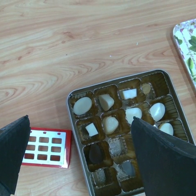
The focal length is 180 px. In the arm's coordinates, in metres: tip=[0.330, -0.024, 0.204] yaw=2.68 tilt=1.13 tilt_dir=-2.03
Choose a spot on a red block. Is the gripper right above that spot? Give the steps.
Red block: at (45, 147)
Going straight down, the gripper lands at: (81, 131)
Offset right in the image ≈ -0.061 m
Offset up in the image ≈ -0.027 m
Image right, in the arm's axes = (cos(yaw), sin(yaw)) = (cos(2.68), sin(2.68)) = (-0.895, 0.445)
Image up, in the arm's axes = (-sin(yaw), cos(yaw)) = (-0.445, -0.895)
Move = offset right · image right + offset up · image up = -0.061 · (-0.895, 0.445) + (-0.027) · (-0.445, -0.895) = (0.067, -0.003) m
Goal = tip + move = (0.330, -0.024) + (0.067, -0.003) = (0.397, -0.027) m
Length of the move = √(0.067² + (-0.003)²) = 0.067 m
Lined up (within 0.02 m)? 0.067 ≥ 0.02, so no
